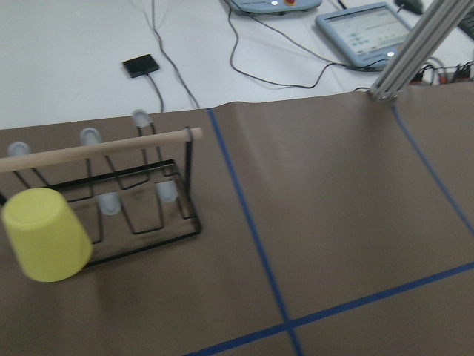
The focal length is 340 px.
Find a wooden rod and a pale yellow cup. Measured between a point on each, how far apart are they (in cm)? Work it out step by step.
Wooden rod: at (75, 153), depth ≈ 35.8 cm
Pale yellow cup: at (49, 241), depth ≈ 35.7 cm
Difference in the image plane ≈ 9.5 cm
Depth difference = 35.8 - 35.7 = 0.1 cm
Total distance = sqrt(difference in the image plane^2 + depth difference^2) = sqrt(9.5^2 + 0.1^2) = 9.5 cm
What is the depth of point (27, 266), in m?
0.379
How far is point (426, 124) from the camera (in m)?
0.680
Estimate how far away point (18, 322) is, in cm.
43.5
